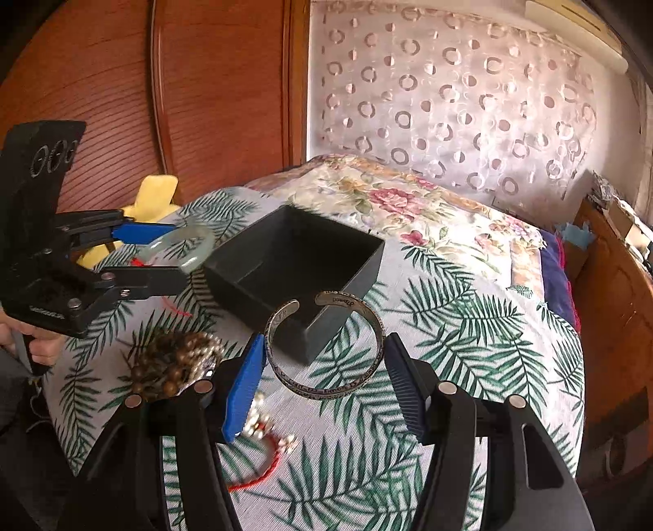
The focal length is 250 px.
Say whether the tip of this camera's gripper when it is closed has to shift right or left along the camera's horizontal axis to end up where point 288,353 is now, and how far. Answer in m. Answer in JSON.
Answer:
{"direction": "left", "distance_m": 0.031}

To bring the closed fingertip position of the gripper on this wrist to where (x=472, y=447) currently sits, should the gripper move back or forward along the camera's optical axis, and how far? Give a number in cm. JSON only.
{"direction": "back", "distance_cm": 8.2}

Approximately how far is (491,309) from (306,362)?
21.7cm

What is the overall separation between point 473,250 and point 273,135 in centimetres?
108.7

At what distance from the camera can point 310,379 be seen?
192mm

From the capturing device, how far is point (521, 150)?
1.241 meters

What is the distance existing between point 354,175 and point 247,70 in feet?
2.489

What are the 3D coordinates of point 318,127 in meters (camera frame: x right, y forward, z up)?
(-0.064, 2.031, 1.360)

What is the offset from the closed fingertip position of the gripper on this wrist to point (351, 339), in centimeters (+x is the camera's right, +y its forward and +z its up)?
(2.2, 9.2, -2.1)

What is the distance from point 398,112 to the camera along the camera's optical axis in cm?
161.7

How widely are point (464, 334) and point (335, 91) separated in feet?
7.308

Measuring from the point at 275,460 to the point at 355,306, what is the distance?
0.411 ft

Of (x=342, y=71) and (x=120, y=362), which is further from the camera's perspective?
(x=342, y=71)

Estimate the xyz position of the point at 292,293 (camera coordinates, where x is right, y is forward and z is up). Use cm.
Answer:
(-3.3, 25.6, -1.9)

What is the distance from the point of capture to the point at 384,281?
0.908 ft

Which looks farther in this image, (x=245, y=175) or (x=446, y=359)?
(x=245, y=175)

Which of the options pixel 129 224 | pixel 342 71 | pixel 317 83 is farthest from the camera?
pixel 317 83

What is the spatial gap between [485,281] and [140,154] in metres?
1.032

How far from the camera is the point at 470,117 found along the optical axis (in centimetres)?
133.4

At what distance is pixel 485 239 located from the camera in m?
0.876

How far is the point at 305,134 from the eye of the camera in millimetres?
2096

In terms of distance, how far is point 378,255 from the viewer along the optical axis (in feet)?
0.762

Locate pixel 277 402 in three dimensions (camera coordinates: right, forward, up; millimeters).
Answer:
(-38, 176, -99)

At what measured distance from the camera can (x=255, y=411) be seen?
165 millimetres

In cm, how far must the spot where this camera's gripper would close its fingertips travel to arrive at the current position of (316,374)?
8.1

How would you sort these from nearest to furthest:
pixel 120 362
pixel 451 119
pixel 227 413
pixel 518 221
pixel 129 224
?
pixel 227 413 → pixel 129 224 → pixel 120 362 → pixel 518 221 → pixel 451 119

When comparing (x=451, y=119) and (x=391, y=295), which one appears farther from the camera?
(x=451, y=119)
